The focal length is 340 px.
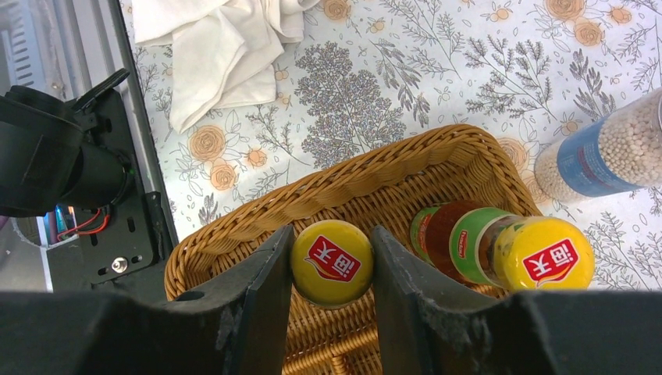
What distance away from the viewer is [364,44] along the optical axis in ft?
1.184

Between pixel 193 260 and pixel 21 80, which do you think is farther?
pixel 21 80

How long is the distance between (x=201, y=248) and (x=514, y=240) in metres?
0.230

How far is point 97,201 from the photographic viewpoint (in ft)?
1.031

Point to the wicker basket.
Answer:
[351, 183]

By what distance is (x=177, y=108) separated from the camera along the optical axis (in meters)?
0.350

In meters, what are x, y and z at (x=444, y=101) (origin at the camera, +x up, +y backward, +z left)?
(0.091, -0.344, -0.113)

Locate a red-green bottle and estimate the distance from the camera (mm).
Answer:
[332, 262], 121 mm

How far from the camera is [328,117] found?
349 mm

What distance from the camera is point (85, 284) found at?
0.329 m

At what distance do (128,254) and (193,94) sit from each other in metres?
0.171

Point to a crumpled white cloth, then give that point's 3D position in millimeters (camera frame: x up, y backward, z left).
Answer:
[218,47], at (137, -320, 110)

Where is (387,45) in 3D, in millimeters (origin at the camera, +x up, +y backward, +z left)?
(155, -359, -57)

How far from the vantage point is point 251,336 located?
0.241 feet

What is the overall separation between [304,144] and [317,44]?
0.369ft

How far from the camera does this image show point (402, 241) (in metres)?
0.316

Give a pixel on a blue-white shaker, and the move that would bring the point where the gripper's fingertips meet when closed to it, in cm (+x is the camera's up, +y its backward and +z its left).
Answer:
(601, 152), offset (4.5, -8.6, -18.9)

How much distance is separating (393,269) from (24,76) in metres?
0.489

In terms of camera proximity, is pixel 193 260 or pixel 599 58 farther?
pixel 599 58

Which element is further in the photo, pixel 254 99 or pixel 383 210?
pixel 254 99

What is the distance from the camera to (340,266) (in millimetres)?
121
